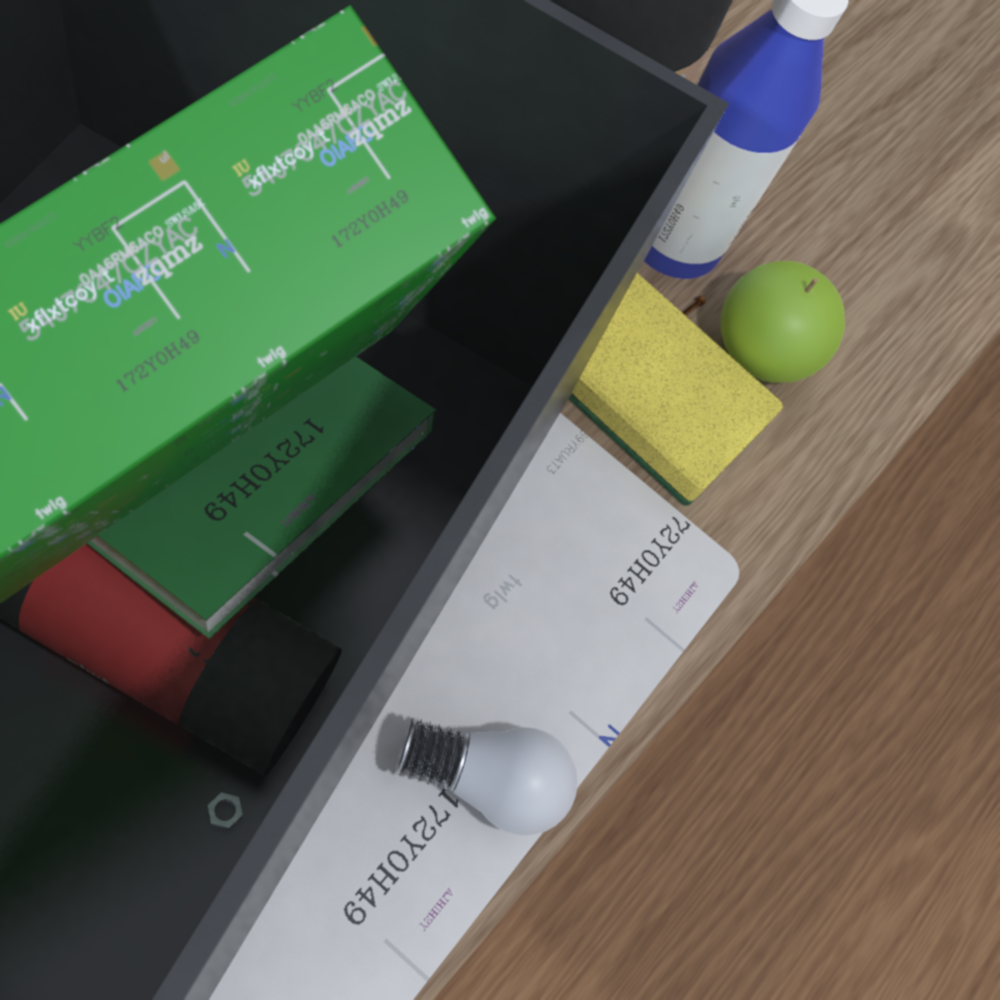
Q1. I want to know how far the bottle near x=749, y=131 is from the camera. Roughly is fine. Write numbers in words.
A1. Fifty-five centimetres.

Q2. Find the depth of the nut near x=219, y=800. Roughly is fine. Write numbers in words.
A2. Forty-eight centimetres.

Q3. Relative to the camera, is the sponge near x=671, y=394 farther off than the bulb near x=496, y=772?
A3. Yep.

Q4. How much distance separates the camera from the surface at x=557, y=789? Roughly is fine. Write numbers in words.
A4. Forty-eight centimetres.

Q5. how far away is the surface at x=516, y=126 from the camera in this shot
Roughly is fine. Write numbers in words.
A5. Forty-six centimetres.

